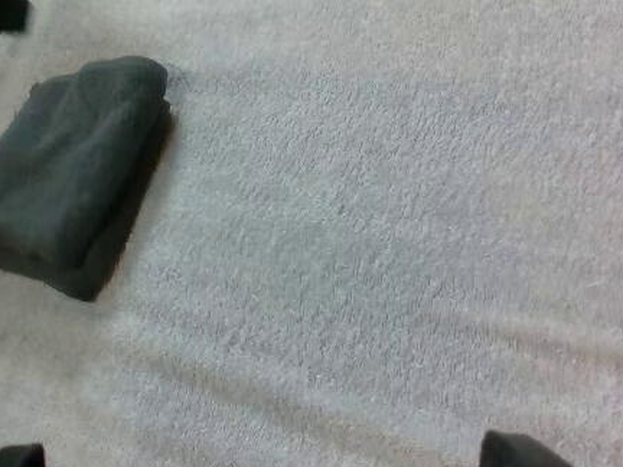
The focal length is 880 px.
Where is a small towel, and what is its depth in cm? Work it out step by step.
Pixel: (46, 209)
Opposite edges: (14, 271), (98, 62)
Size in the image = √((98 - 14)² + (271 - 62)²) = 225 px
Real size ≈ 15.1 cm
Depth = focal length · real size / size in the image = 880 · 15.1 / 225 = 59.1 cm
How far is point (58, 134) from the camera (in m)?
0.594
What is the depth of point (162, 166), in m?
0.582
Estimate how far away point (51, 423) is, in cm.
55.8
